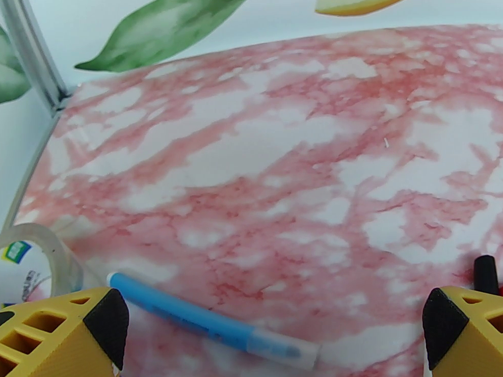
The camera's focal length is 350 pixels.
Measured from the camera, the tape roll at x=23, y=260 is 0.174 m away.
To bring the tool in line with the tape roll at x=23, y=260, nudge it left.
